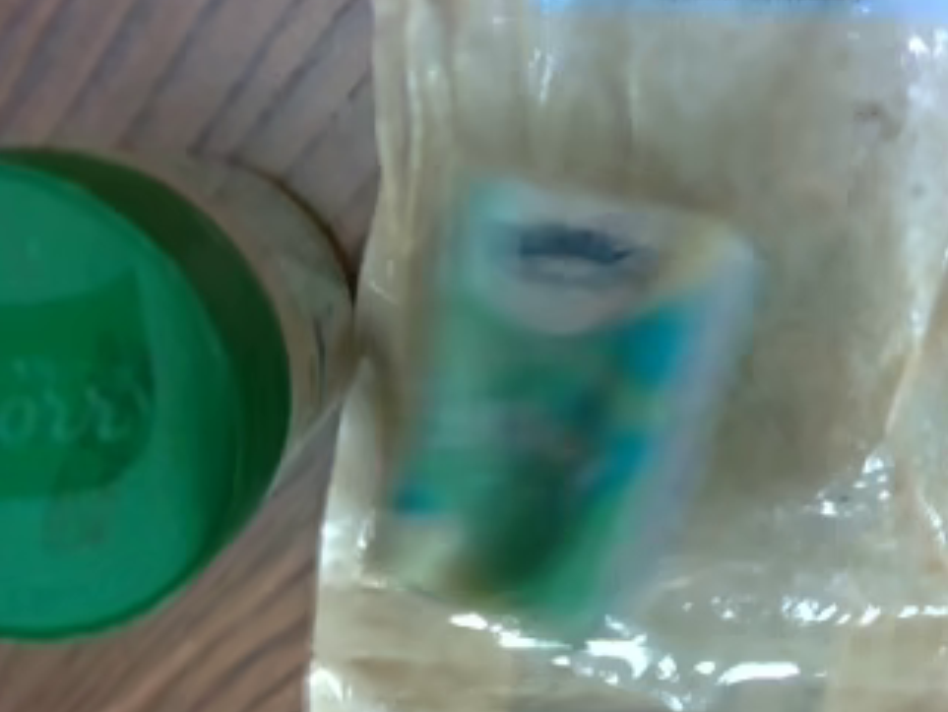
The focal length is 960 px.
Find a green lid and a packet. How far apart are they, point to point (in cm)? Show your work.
Green lid: pixel (16, 358), depth ≈ 12.2 cm
Packet: pixel (843, 113), depth ≈ 16.8 cm
Offset in the image plane ≈ 13.0 cm
Depth offset = 16.8 - 12.2 = 4.6 cm
Straight-line distance = sqrt(offset in the image plane^2 + depth offset^2) = sqrt(13.0^2 + 4.6^2) = 13.8 cm
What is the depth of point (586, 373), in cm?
18.6
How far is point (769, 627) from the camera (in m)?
0.212
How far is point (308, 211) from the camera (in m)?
0.196
